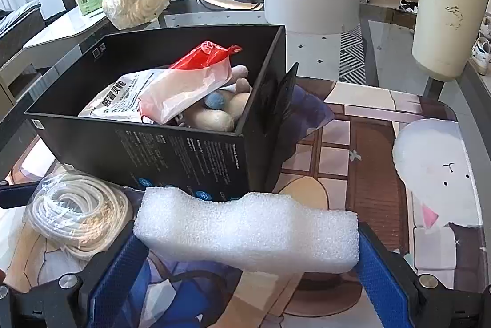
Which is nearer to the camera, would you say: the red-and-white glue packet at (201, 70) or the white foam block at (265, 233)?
The white foam block, it seems.
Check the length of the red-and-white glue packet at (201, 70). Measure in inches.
Somewhere around 2.5 in.
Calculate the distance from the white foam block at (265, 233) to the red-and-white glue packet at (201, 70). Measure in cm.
About 9.0 cm apart.
